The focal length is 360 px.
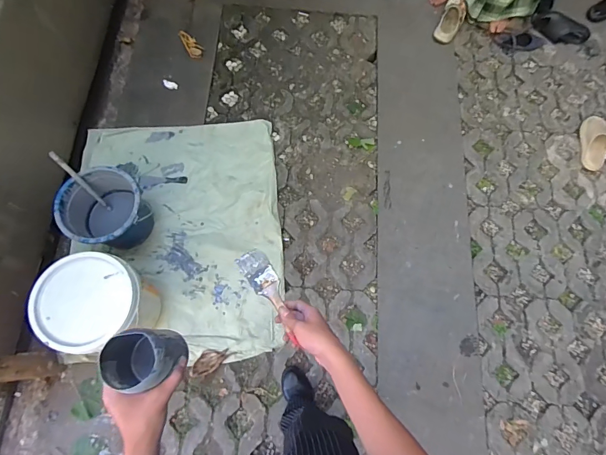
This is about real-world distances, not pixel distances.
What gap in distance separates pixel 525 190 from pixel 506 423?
0.998 metres

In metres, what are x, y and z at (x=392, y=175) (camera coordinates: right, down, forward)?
(0.412, -0.241, 1.647)

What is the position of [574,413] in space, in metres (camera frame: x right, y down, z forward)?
(1.052, 0.719, 1.368)

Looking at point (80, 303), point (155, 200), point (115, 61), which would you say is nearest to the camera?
point (80, 303)

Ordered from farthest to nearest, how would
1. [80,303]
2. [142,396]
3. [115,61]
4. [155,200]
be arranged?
[115,61]
[155,200]
[80,303]
[142,396]

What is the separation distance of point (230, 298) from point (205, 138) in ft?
2.470

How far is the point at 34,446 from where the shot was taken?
4.635 feet

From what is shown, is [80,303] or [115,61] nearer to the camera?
[80,303]

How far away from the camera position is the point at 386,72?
6.027 ft

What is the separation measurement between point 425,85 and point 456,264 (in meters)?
0.921

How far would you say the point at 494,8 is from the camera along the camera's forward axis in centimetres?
178.8

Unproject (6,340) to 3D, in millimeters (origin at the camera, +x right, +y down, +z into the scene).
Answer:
(-1120, 427, 1400)

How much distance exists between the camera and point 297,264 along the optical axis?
1.550 meters

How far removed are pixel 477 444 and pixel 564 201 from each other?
1128 mm

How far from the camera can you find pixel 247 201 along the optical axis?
1602 millimetres

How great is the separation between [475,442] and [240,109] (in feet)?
5.713

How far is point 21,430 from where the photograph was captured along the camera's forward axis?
4.709 ft

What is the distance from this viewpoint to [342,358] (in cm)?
53.5

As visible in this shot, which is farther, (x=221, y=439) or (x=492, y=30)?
(x=492, y=30)

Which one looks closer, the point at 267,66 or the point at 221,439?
the point at 221,439

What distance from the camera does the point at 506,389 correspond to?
139.7 centimetres

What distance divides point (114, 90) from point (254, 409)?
1.574m

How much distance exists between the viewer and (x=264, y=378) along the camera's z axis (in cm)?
142.6
